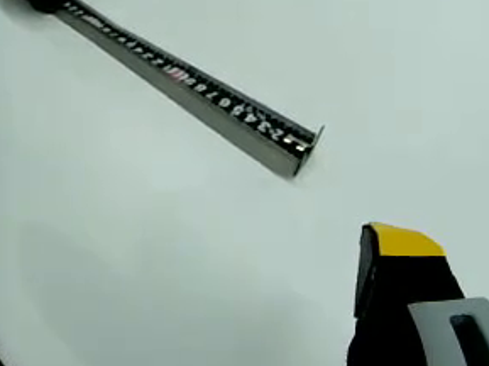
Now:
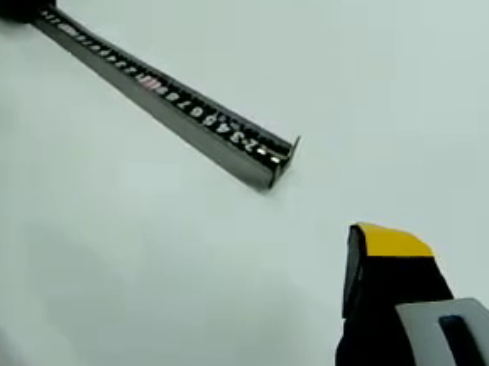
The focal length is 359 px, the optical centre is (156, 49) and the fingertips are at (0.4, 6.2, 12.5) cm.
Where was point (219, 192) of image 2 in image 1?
[243, 181]
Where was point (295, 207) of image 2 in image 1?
[316, 196]
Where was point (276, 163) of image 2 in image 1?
[301, 151]
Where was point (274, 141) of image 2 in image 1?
[299, 131]
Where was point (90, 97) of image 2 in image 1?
[115, 87]
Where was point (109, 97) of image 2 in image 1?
[135, 87]
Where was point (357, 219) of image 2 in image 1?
[370, 219]
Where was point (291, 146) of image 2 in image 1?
[315, 135]
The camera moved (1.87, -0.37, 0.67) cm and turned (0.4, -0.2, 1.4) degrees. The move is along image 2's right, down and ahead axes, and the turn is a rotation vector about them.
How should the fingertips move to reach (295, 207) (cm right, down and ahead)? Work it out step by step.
Match in image 1: (316, 196)
Lens distortion: too large to triangulate
Depth by eye: about 16.0 cm
Right of the camera: about 7.0 cm
Down from the camera: about 8.0 cm
Offset = (right, down, depth) - fingertips = (7.0, 8.0, 16.0) - (0.4, 6.2, 12.5) = (6.6, 1.8, 3.5) cm
If I closed now, would that point be between the fingertips? no
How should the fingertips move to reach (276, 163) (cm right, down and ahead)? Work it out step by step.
Match in image 1: (301, 151)
Lens distortion: too large to triangulate
Depth by eye: about 17.2 cm
Right of the camera: about 6.2 cm
Down from the camera: about 5.9 cm
Offset = (right, down, depth) - fingertips = (6.2, 5.9, 17.2) - (0.4, 6.2, 12.5) = (5.8, -0.3, 4.7) cm
If I closed now, would that point be between the fingertips? no
